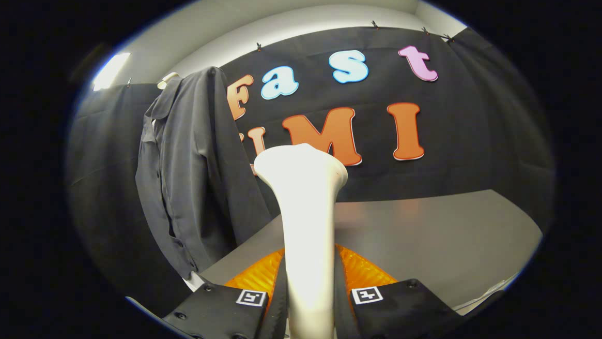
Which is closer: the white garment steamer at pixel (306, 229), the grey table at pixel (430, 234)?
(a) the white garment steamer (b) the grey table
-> a
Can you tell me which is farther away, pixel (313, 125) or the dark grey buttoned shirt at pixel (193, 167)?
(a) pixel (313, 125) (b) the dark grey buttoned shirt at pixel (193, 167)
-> a
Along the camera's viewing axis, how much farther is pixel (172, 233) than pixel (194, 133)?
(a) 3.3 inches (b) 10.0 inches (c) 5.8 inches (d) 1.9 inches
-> a
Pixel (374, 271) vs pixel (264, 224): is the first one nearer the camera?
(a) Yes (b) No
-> a
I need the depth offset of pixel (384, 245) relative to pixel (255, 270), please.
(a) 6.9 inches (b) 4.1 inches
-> b
